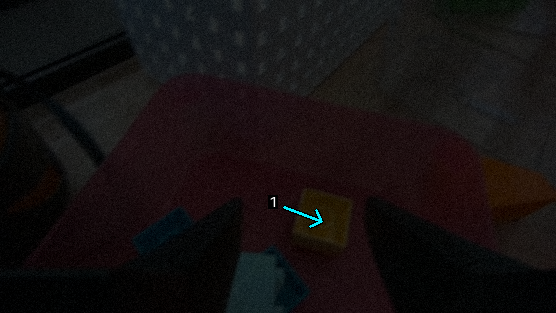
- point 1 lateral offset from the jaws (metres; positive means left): -0.015
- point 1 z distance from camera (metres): 0.175
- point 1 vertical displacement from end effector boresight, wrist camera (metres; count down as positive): 0.040
